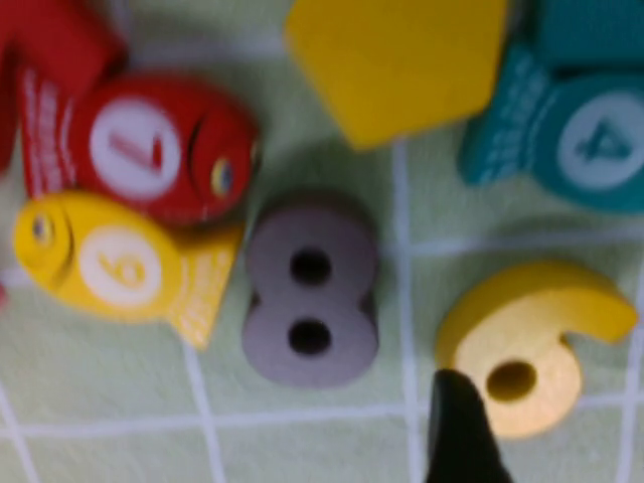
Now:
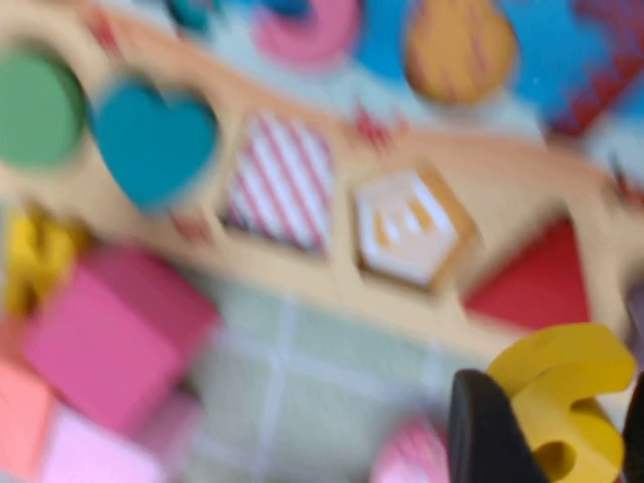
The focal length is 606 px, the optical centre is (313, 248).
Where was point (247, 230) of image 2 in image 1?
out of view
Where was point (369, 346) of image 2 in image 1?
out of view
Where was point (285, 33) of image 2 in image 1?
out of view
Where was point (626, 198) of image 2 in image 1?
out of view
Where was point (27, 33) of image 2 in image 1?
out of view
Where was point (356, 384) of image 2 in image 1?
out of view
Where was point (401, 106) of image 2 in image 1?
out of view
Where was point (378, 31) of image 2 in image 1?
out of view
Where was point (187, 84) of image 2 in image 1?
out of view
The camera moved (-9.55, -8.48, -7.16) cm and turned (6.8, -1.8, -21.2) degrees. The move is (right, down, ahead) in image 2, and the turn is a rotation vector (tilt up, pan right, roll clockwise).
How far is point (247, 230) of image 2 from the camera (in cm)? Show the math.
In image 1: out of view, so can't triangulate
Depth ~ 18.3 cm
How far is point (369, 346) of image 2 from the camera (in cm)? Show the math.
In image 1: out of view, so can't triangulate
Depth ~ 21.3 cm
